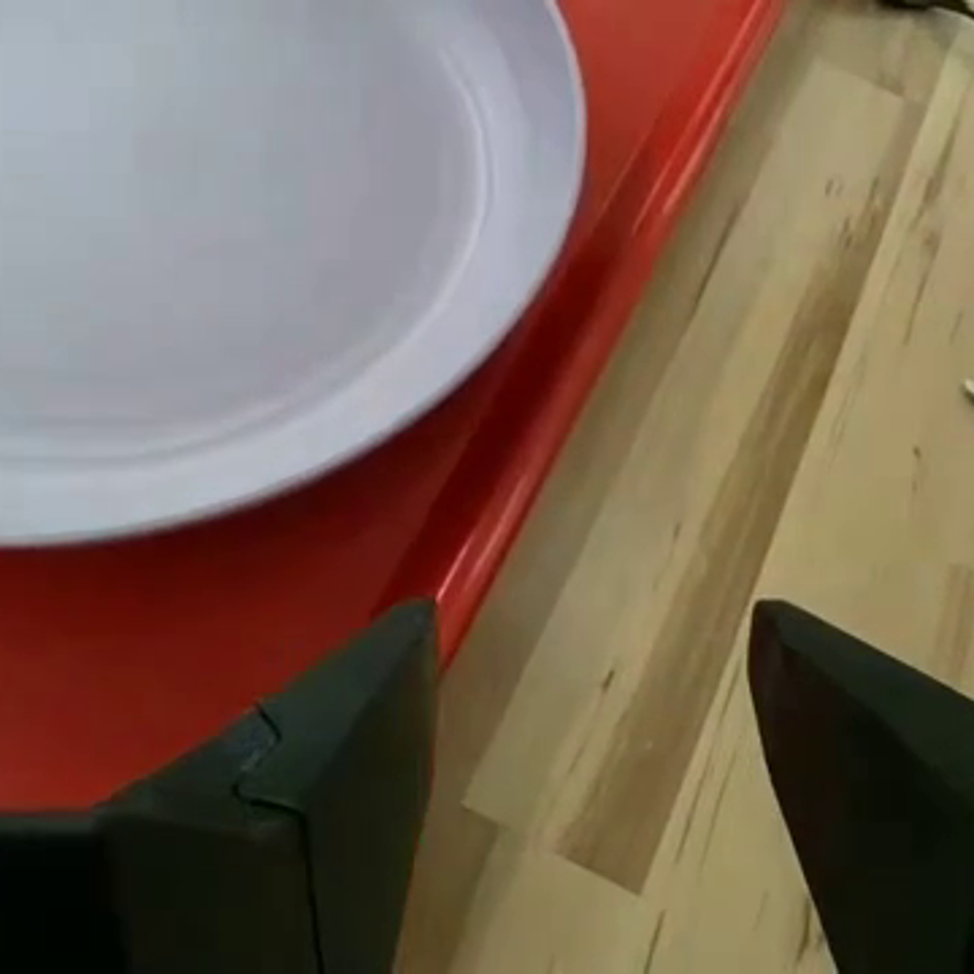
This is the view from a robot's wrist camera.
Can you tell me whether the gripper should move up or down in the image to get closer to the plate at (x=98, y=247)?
up
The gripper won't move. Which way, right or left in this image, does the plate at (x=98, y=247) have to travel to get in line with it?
right
